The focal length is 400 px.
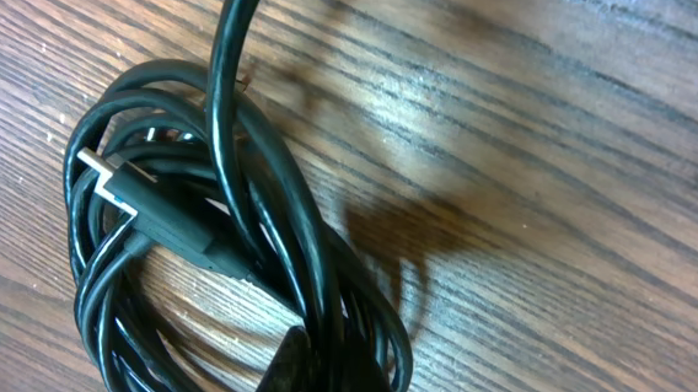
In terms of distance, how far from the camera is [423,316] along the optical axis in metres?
0.118

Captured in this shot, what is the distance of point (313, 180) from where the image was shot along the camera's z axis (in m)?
0.114

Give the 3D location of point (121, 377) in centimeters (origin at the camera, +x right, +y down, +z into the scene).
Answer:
(-8.4, 6.7, 14.3)

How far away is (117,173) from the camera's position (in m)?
0.084

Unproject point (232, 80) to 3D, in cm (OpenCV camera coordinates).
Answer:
(-2.4, -2.4, 8.1)

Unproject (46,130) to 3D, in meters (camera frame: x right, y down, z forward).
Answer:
(-0.108, -0.023, 0.138)

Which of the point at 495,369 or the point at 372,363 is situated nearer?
the point at 372,363

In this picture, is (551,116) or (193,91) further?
(193,91)

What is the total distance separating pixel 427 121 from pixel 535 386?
3.24 inches

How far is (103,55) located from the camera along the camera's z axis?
0.397ft

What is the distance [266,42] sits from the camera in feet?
0.346

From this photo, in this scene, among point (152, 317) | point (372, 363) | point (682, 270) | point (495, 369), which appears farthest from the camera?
point (152, 317)

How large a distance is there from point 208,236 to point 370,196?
4.5cm

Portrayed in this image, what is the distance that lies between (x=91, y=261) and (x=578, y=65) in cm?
14.3

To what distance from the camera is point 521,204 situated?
0.328ft

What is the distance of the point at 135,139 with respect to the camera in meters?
0.115

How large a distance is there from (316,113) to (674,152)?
8.3cm

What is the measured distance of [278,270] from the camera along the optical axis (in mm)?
91

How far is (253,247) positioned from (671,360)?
10.8cm

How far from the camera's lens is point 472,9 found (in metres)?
0.090

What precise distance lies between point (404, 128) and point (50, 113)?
0.123 meters

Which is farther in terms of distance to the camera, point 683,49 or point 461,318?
point 461,318

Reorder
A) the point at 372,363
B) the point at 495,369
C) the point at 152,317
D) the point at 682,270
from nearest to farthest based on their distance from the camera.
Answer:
the point at 372,363 → the point at 682,270 → the point at 495,369 → the point at 152,317
